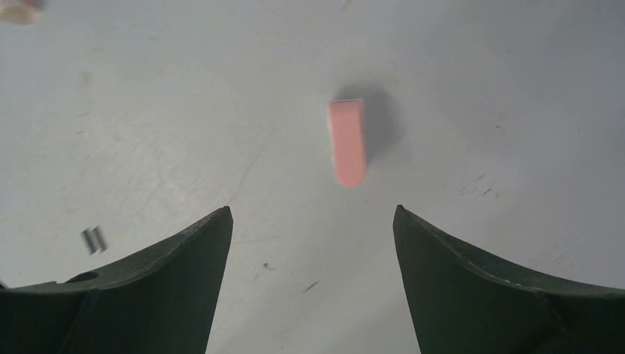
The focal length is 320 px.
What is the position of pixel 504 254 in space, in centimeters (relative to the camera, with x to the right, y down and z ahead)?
(16.8, 6.9, 28.0)

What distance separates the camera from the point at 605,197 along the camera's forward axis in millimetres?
256

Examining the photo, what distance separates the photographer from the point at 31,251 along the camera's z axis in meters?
0.342

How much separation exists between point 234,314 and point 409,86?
0.922 ft

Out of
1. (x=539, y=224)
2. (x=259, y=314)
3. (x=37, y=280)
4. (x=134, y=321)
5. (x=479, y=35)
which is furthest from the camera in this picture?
(x=37, y=280)

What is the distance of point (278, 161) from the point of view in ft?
0.918

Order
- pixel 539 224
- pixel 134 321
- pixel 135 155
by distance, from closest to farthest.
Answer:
pixel 134 321 < pixel 539 224 < pixel 135 155

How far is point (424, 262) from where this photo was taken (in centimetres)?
10.6

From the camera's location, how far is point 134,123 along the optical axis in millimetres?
286

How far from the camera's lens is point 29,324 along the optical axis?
0.047 metres

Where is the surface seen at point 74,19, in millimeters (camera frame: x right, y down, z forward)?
(-204, -133, 266)

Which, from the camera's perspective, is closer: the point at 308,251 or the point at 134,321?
the point at 134,321

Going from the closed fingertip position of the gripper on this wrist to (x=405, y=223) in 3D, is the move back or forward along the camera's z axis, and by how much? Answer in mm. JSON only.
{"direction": "back", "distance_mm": 23}

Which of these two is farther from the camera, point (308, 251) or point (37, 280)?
point (37, 280)

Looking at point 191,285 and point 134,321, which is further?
point 191,285

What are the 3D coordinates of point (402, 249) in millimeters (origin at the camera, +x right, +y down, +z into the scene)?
(36, 30, 132)

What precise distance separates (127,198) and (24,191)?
11.4 cm

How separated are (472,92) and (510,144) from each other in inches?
2.06

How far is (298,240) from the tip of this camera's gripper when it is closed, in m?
0.157

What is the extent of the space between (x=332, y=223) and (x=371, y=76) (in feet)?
0.430

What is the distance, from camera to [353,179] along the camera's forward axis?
0.774ft

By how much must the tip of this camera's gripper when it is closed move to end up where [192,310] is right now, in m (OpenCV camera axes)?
(-0.037, 0.025, -0.051)

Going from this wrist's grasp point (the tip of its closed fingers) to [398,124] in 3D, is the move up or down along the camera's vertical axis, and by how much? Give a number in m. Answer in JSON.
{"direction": "up", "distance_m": 0.060}

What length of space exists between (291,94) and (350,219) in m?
0.120

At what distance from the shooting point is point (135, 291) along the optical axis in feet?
0.221

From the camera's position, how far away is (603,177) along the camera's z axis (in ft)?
0.826

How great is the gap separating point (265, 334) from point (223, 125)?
222 mm
